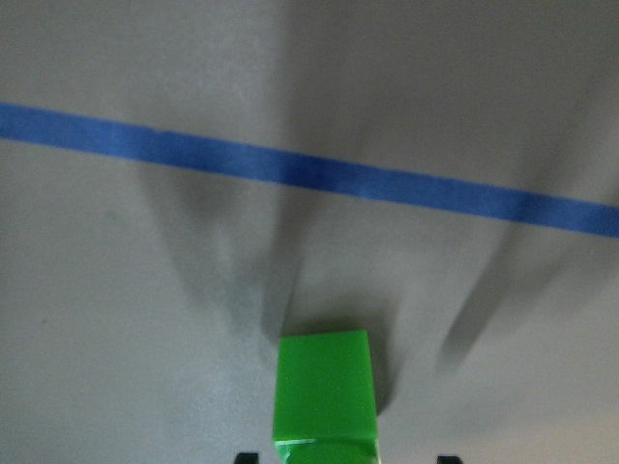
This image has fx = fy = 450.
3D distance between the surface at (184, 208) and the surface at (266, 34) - 5.2 cm
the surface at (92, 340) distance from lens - 16.1 cm
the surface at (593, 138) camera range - 10.7 cm
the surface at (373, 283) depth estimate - 14.0 cm
